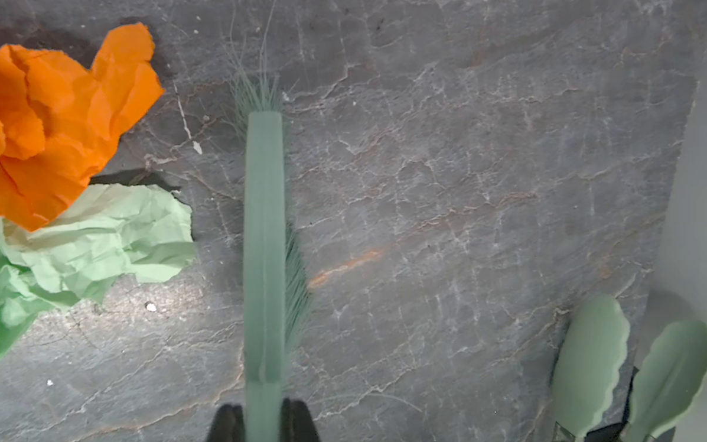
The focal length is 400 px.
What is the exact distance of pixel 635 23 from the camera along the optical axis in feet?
0.924

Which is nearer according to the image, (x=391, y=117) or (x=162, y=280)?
(x=162, y=280)

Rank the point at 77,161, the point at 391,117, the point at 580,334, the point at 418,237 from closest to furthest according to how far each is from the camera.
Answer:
the point at 77,161
the point at 391,117
the point at 418,237
the point at 580,334

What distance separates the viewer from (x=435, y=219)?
0.250 metres

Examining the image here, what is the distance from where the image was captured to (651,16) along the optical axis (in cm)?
28.6

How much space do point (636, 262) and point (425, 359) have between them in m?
0.179

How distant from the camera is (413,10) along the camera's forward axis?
0.681 feet

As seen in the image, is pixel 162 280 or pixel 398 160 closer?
pixel 162 280

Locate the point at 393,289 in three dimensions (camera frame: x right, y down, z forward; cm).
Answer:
(2.1, 3.7, 24.9)

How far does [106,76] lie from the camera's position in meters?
0.139

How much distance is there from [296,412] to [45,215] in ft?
0.398

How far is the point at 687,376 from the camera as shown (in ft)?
1.268

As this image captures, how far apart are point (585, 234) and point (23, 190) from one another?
0.332 meters

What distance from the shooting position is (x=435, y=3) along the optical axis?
213 mm

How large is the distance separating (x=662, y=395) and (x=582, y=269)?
14.8 cm

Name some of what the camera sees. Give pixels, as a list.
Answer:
- green brush (264, 212)

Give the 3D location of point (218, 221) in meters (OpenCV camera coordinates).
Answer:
(-0.067, 0.001, 0.187)

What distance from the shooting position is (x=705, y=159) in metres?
0.380
